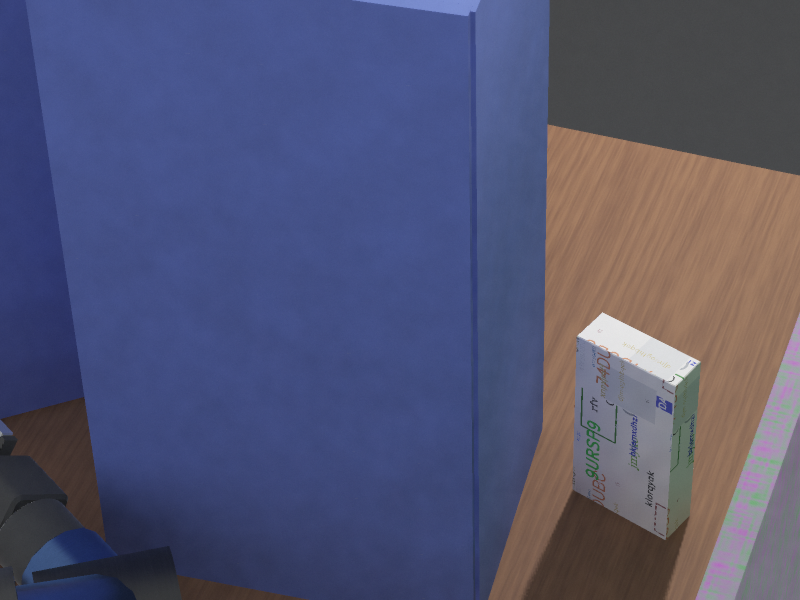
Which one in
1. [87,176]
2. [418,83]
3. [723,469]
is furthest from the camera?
[723,469]

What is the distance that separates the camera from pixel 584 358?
6.905 ft

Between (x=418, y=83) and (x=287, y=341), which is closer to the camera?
(x=418, y=83)

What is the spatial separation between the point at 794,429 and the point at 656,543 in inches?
26.03

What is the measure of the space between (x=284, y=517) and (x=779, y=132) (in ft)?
5.668

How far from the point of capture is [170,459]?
2.062 meters

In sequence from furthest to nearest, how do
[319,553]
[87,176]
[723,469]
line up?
1. [723,469]
2. [319,553]
3. [87,176]

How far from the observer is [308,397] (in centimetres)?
197.4

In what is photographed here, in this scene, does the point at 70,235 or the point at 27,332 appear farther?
the point at 27,332

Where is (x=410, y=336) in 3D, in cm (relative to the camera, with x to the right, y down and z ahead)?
(0.8, 2.6, 190.2)

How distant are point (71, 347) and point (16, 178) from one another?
0.649 feet

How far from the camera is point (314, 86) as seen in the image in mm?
1769

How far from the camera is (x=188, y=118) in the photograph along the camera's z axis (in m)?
1.818

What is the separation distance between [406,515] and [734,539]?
606mm

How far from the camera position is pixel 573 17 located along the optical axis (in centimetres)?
384.4

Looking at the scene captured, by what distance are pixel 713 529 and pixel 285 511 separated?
0.367 m

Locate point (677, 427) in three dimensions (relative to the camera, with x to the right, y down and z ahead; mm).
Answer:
(220, 101, 2088)

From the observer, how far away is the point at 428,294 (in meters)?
1.870

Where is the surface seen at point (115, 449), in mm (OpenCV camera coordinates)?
(-224, 118, 2072)

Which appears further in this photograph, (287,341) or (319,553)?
(319,553)

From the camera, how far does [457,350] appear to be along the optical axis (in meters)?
1.899

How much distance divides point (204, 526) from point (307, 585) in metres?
0.097

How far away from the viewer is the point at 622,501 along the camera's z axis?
2178 millimetres
